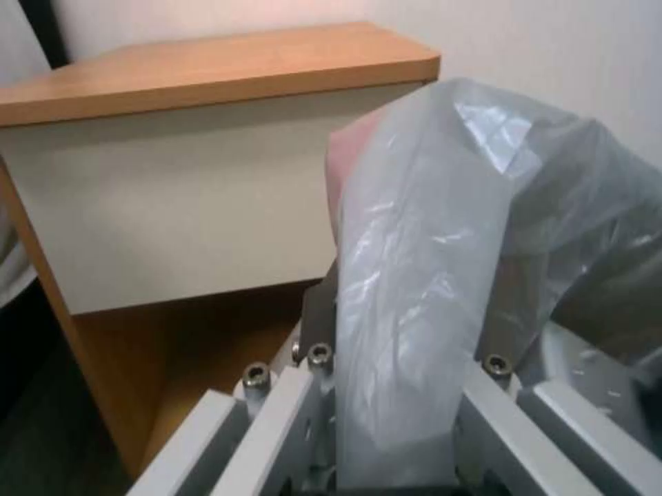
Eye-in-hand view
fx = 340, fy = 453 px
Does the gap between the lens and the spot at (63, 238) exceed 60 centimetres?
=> No.
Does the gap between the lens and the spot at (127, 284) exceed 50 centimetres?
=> No.
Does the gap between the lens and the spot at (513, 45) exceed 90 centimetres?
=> No.
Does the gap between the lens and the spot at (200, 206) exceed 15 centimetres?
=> Yes.
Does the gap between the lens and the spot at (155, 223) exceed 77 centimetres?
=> No.
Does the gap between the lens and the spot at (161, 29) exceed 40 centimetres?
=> Yes.
